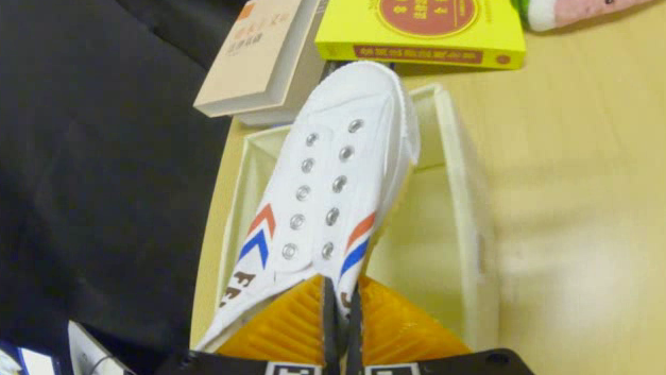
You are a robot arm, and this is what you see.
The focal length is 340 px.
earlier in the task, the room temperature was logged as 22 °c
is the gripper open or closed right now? it's closed, with its fingers pinching the shoe.
Report the depth value at the table at <617, 243>. About 23.6 centimetres.
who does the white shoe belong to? can't tell from the photo
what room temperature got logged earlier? it was logged as 22 °c.
In this image, which is closer: the open white storage box at <463, 211> or the yellow book at <426, 18>? The open white storage box.
Which is the far one, the surface at <385, 34> or the surface at <288, 117>? The surface at <288, 117>.
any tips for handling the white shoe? grip it firmly, don't crush the fabric
Say the depth of the surface at <596, 325>. About 21.9 centimetres.
